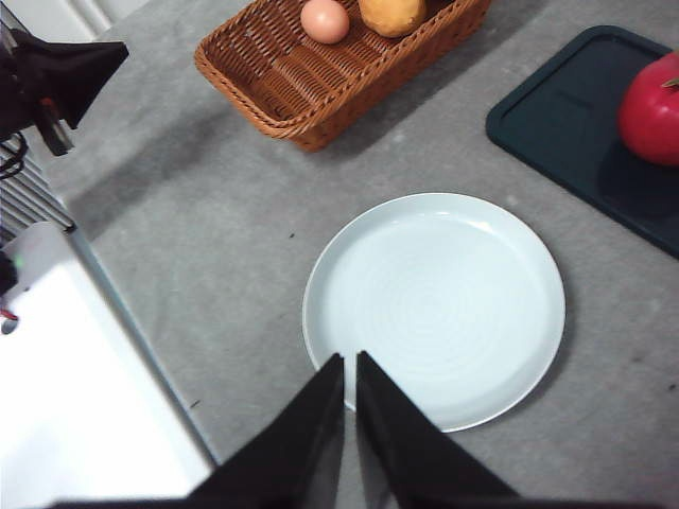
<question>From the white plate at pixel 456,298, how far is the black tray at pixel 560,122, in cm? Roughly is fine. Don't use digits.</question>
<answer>eighteen centimetres</answer>
